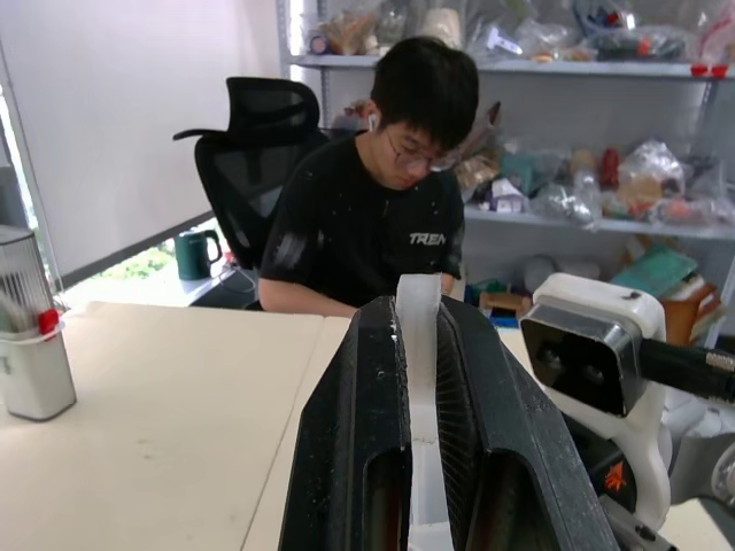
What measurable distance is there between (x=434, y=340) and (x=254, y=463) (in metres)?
0.365

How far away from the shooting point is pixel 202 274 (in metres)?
1.406

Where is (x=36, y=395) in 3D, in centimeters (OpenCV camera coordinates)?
(-30.8, 10.7, 41.3)

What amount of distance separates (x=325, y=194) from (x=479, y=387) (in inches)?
32.94

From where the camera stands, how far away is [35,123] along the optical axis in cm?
78.2

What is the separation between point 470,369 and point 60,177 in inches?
39.07

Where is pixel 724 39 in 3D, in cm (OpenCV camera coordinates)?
(93.1, -63.2, 116.5)

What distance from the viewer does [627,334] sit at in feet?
0.507

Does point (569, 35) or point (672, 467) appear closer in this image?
point (672, 467)

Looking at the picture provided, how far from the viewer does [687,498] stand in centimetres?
22.0

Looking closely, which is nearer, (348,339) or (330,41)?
(348,339)

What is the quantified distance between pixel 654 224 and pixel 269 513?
140.2cm

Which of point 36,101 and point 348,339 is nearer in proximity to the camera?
point 348,339

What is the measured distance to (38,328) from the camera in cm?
40.4

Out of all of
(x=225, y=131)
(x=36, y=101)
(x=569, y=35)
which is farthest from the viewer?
(x=569, y=35)

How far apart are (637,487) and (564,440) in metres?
0.155

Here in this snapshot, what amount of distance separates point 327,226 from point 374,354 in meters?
0.830

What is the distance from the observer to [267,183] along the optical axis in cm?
111.6

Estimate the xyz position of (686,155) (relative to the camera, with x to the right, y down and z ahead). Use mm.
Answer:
(1017, -400, 1423)

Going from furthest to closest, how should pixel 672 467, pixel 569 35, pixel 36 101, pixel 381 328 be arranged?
pixel 569 35, pixel 36 101, pixel 672 467, pixel 381 328

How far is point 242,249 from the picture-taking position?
3.394 ft

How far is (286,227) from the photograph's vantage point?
876mm

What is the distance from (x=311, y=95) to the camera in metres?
1.188
